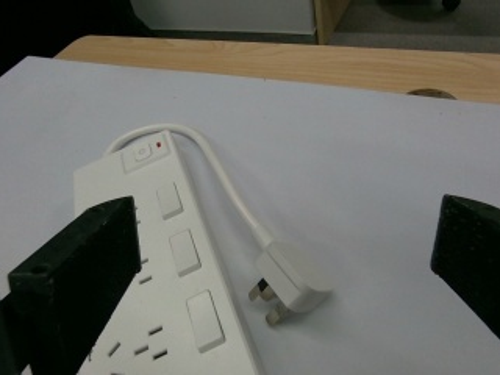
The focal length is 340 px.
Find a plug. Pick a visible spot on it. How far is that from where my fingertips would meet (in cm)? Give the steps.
Where the fingertips would meet: pixel (281, 207), depth ≈ 11.2 cm
Plug: pixel (294, 283), depth ≈ 16.4 cm
Ahead = object depth - fingertip depth = 16.4 - 11.2 = 5.2 cm
Right of the fingertips ≈ 1.1 cm
Down from the fingertips ≈ 4.0 cm
Distance = sqrt(ahead^2 + right^2 + down^2) = sqrt(5.2^2 + 1.1^2 + 4.0^2) = 6.7 cm
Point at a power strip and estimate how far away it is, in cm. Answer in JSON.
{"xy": [175, 332], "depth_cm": 17.3}
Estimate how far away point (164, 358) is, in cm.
16.6
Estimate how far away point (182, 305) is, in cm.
18.1
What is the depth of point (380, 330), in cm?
17.4
